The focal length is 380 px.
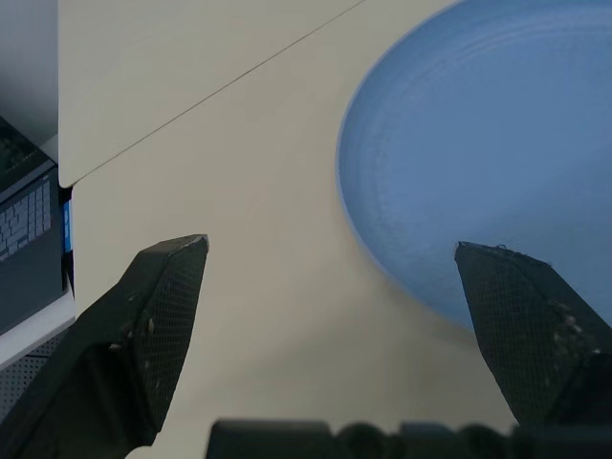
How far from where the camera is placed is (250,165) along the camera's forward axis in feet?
0.767

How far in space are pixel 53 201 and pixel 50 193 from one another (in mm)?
20

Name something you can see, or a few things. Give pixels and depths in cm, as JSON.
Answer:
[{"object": "blue plate", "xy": [478, 163], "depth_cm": 17.7}]

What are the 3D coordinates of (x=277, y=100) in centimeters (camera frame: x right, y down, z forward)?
(-1.8, -8.7, 24.9)

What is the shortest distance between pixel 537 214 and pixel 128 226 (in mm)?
245

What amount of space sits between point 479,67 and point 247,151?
0.461ft

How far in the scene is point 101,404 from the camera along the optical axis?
6.1cm

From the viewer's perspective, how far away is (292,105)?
241 millimetres

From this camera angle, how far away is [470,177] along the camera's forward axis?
0.574 feet

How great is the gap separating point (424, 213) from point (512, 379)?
0.106 m

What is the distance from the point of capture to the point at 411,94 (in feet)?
0.671

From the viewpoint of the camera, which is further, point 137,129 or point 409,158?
point 137,129

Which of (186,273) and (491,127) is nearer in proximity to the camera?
(186,273)

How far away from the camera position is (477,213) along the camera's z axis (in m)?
0.166

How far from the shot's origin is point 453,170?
0.180m

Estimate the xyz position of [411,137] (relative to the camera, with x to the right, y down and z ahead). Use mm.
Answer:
(55, -49, 195)

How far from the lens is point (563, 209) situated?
15.3 centimetres

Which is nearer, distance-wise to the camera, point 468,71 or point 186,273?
point 186,273
